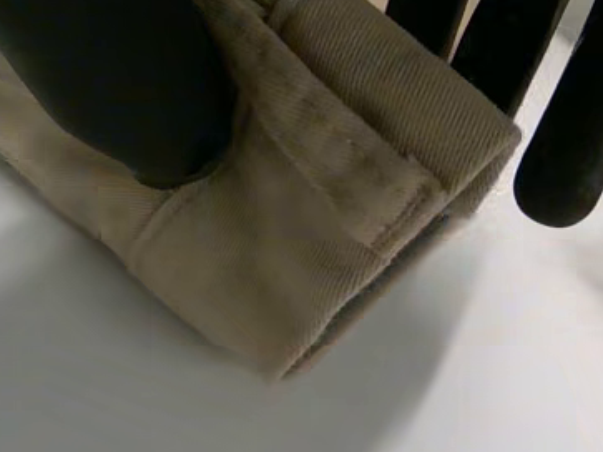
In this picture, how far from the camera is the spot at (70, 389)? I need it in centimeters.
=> Depth: 12.7 cm.
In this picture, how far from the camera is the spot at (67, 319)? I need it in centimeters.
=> Depth: 13.6 cm.
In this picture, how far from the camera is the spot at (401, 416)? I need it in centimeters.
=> Depth: 16.1 cm.
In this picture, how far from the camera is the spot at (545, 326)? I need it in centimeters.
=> Depth: 21.8 cm.
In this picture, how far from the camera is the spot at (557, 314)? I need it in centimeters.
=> Depth: 22.7 cm.
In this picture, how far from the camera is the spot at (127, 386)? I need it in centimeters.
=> Depth: 13.3 cm.
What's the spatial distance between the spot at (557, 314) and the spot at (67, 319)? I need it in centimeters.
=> My estimate is 16.6 cm.
